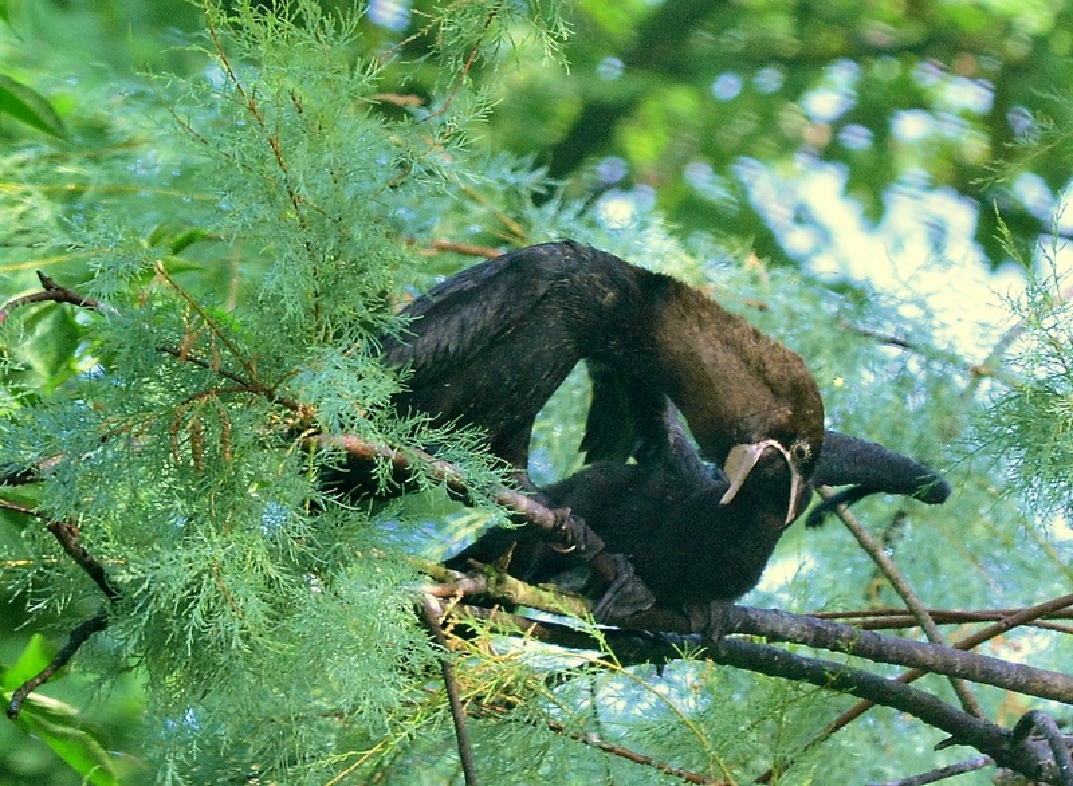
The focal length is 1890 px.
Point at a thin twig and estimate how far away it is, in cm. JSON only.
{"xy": [904, 593], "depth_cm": 93.9}
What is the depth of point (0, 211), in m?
0.945
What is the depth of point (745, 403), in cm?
88.2
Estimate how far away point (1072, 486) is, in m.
0.803
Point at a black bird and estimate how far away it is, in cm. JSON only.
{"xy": [695, 522], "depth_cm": 87.4}
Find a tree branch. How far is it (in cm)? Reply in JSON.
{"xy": [804, 672], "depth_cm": 83.4}
